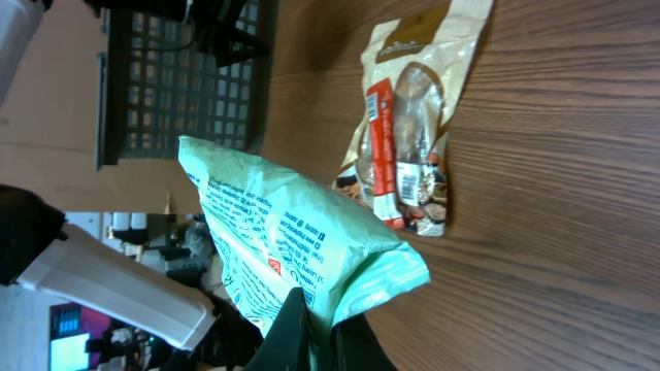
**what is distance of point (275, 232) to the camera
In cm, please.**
Looks like 9.7 cm.

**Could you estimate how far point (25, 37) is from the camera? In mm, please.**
Close to 283 mm.

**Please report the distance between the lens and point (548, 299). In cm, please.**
Roughly 24.1 cm.

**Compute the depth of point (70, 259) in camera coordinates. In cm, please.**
It's about 32.1 cm away.

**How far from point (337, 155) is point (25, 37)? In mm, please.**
I get 339 mm.

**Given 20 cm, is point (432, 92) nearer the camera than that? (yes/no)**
No.

